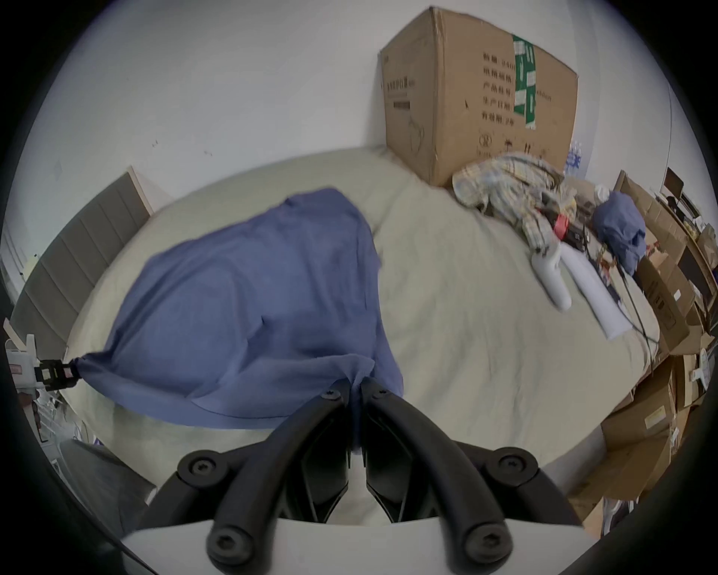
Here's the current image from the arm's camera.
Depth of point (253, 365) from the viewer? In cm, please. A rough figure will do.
21 cm

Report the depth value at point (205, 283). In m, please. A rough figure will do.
0.32 m

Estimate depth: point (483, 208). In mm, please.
382 mm

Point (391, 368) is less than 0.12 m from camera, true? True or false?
false

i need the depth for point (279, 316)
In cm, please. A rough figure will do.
27 cm

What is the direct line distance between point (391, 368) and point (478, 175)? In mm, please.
477 mm

